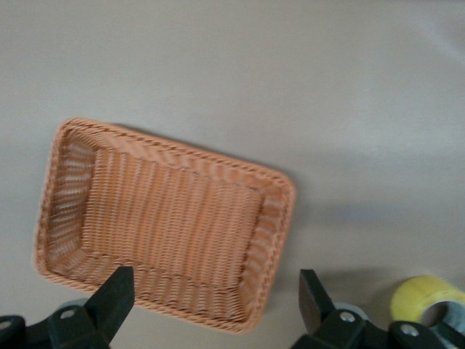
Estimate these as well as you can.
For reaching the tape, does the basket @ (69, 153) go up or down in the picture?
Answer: Down
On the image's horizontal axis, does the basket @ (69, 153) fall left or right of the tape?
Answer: Left
